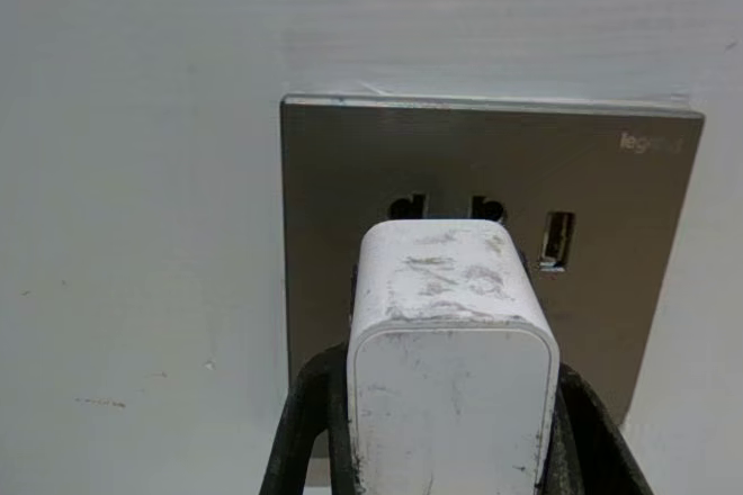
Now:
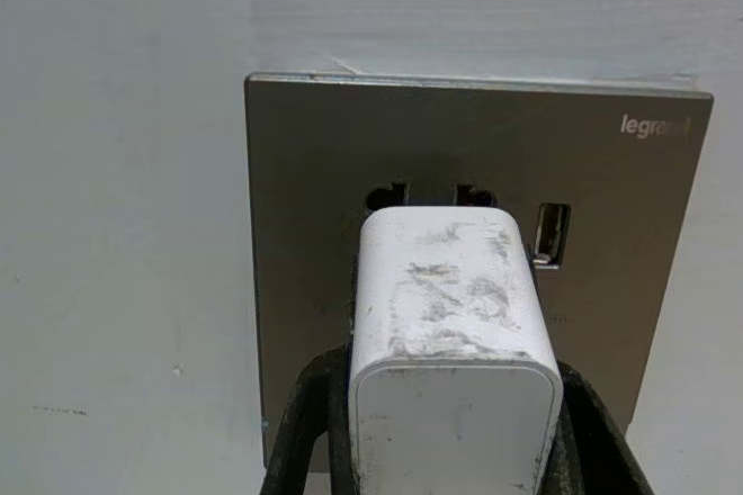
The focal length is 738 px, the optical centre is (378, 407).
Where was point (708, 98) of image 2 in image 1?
[700, 117]
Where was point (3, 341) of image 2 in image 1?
[49, 340]
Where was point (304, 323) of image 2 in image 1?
[330, 322]
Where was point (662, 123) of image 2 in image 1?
[658, 139]
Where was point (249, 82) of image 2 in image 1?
[284, 105]
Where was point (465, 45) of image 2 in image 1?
[479, 69]
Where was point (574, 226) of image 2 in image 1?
[578, 232]
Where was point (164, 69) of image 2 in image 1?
[204, 91]
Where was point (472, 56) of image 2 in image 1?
[485, 79]
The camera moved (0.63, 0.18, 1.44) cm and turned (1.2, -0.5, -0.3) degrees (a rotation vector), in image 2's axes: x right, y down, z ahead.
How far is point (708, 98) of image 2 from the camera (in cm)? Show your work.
Match in image 1: (700, 117)
Lens distortion: small
Without the rotation = (700, 117) rotated by (-1.2, 0.5, 0.3) degrees = (707, 135)
Disparity in y = 135 − 98 = 37 px
Pixels from centre = 135 − 407 = -272 px
Depth = (focal length × move down − pixels from centre × move ahead) / disparity = (738 × 0.18 − (-272) × 1.44) / 37 = (132.84 − (-391.68)) / 37 = 524.52 / 37 = 14.2 cm
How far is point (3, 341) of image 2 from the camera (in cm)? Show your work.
Match in image 1: (49, 340)
Lens distortion: small
Without the rotation = (49, 340) rotated by (-1.2, 0.5, 0.3) degrees = (58, 354)
Disparity in x = 58 − 3 = 55 px
Pixels from centre = 58 − 378 = -320 px
Depth = (focal length × move right − pixels from centre × move ahead) / disparity = (738 × 0.63 − (-320) × 1.44) / 55 = (464.94 − (-460.8)) / 55 = 925.74 / 55 = 16.8 cm
